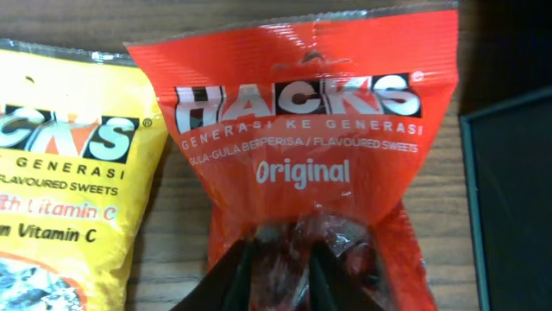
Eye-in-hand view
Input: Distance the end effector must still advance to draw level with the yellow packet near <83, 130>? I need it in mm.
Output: 29
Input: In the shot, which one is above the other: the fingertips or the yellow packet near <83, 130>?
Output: the yellow packet near <83, 130>
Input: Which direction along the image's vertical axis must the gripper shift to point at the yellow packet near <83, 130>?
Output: up
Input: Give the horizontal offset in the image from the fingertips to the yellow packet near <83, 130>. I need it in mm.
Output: left: 74
